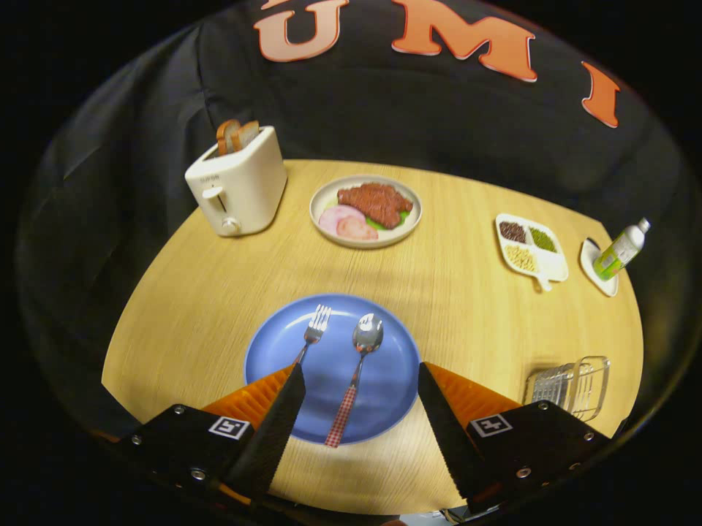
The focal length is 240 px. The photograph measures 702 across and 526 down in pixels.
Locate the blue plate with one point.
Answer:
(393, 387)

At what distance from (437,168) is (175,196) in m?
0.891

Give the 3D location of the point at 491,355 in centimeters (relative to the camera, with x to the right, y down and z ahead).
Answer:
(18.4, 13.9, 25.5)

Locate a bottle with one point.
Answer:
(621, 250)

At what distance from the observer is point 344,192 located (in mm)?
448

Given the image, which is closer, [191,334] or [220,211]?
[191,334]

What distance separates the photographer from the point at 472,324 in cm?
28.9

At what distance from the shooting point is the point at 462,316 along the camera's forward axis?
0.298m

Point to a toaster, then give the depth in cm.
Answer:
[238,188], 32.4 cm

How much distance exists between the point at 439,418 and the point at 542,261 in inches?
16.00

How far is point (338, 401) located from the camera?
23.1 centimetres

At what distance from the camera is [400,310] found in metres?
0.312

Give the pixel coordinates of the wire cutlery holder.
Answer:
(572, 385)

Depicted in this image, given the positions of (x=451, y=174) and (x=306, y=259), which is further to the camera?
(x=451, y=174)

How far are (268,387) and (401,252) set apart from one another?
0.314 metres

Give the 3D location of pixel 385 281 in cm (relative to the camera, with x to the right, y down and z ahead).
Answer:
(5.0, 3.1, 34.4)

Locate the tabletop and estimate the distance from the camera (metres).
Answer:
(195,293), 0.345 metres

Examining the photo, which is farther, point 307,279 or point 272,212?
point 272,212

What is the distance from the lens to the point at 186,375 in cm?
25.6

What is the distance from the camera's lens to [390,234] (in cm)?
39.7

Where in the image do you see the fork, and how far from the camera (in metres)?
(313,334), 0.284 metres

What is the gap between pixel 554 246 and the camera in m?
0.359

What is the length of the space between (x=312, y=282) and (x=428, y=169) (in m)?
0.515
